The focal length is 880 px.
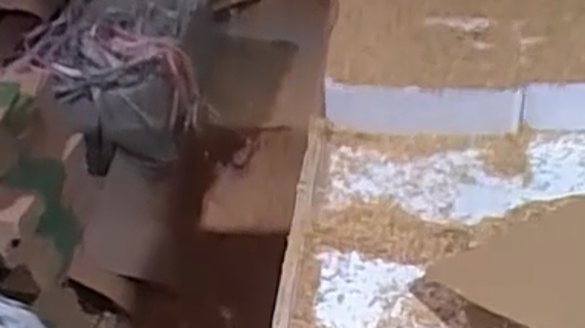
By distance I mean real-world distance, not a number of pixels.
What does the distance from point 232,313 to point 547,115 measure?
1.12 meters

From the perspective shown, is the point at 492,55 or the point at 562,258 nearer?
the point at 562,258

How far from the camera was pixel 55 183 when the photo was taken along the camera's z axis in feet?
5.23

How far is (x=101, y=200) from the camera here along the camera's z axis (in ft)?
6.83

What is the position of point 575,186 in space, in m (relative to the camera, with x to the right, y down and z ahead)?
(0.339, 0.027, 1.035)

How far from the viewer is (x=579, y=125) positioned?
3.609ft

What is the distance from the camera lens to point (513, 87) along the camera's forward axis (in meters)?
1.09

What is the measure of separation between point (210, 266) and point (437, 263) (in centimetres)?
134.0

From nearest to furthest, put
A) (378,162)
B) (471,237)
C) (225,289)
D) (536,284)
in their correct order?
(536,284) → (471,237) → (378,162) → (225,289)

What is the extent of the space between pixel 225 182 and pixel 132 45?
0.46m

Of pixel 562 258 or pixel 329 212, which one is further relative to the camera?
pixel 329 212

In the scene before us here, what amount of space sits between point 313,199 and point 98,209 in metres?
1.16

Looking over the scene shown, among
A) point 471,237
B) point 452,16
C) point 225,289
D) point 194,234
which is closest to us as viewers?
point 471,237

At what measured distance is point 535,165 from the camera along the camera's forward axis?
1066 mm

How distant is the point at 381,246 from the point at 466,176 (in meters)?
0.18

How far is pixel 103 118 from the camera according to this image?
7.647ft

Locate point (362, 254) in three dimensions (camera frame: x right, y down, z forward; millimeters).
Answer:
(75, 97, 939)

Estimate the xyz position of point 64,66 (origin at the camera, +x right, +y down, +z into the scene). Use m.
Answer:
(-0.601, -0.258, 2.388)

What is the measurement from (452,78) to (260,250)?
1216mm

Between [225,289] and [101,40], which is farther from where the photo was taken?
[101,40]

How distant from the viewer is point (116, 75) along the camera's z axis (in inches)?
93.34

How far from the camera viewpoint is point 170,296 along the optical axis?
2107 millimetres

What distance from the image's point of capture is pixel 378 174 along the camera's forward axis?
41.99 inches
